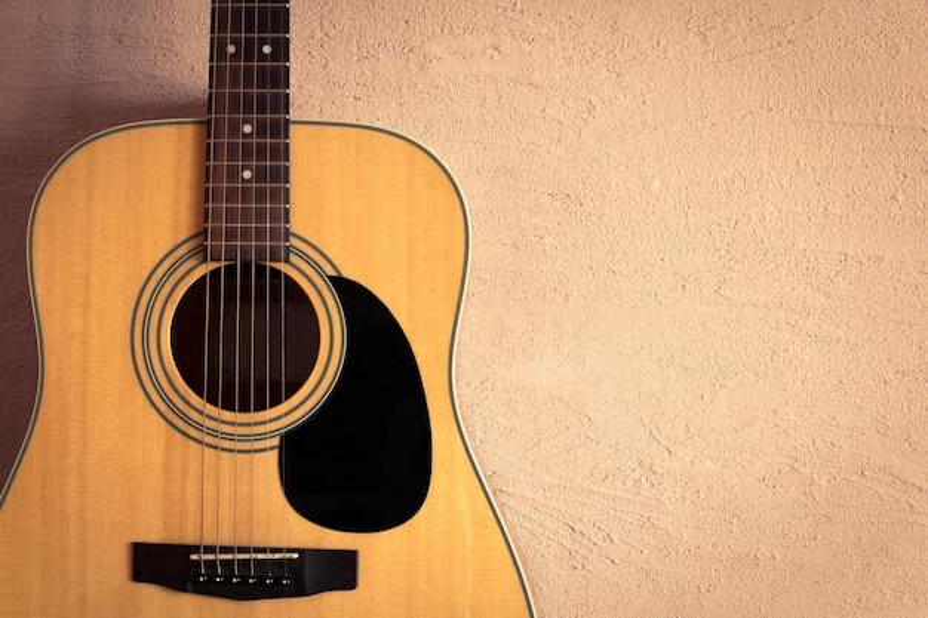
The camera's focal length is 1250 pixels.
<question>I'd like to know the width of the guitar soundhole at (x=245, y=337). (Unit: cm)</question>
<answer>I'd say 10.0 cm.</answer>
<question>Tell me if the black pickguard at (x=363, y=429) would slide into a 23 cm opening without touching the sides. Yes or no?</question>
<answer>yes</answer>
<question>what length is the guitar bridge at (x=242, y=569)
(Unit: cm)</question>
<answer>I'd put the guitar bridge at (x=242, y=569) at 14.6 cm.</answer>
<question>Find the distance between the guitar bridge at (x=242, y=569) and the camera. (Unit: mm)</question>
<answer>That's 827 mm.</answer>
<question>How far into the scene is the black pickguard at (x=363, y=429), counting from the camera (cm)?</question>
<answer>Estimated at 83.7 cm.</answer>
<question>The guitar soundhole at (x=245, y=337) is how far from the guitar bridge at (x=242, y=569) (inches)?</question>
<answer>It's about 6.1 in.</answer>
